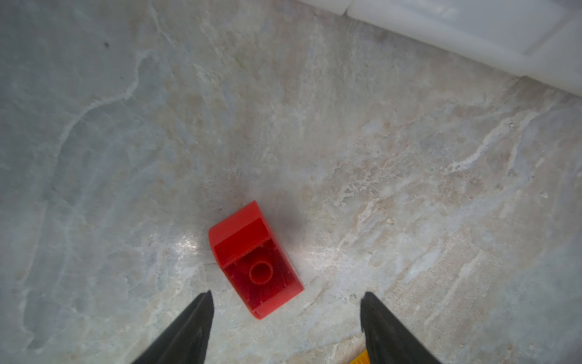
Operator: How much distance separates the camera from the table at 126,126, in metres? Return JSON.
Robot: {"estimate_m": 0.108}
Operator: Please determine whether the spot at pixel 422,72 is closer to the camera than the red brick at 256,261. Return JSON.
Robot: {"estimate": false}
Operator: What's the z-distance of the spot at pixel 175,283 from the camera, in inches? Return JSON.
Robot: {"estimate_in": 5.0}
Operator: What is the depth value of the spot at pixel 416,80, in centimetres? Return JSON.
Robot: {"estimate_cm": 13.8}
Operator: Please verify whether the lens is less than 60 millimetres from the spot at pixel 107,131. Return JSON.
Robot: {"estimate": false}
